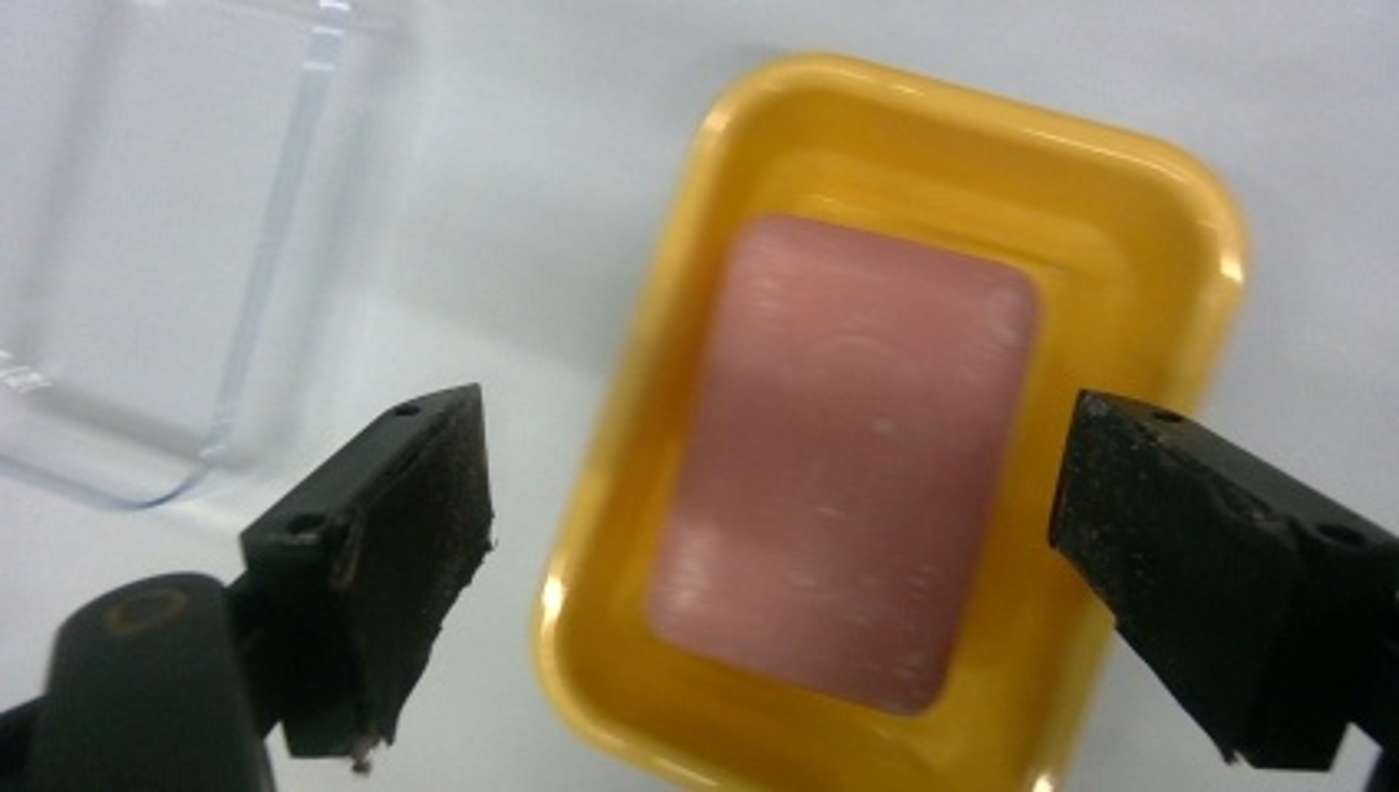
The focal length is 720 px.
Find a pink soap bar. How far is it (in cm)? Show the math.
Location: (872, 338)
Edges: (786, 678), (894, 243)
Size in pixels = sqrt((894 - 786)^2 + (678 - 243)^2) = 448 px
Actual size: about 7.3 cm
Distance from the camera = focal length * actual size / size in pixels = 720 * 7.3 / 448 = 11.7 cm
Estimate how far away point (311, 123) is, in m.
0.177
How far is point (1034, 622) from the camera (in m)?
0.124
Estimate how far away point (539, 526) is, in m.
0.167
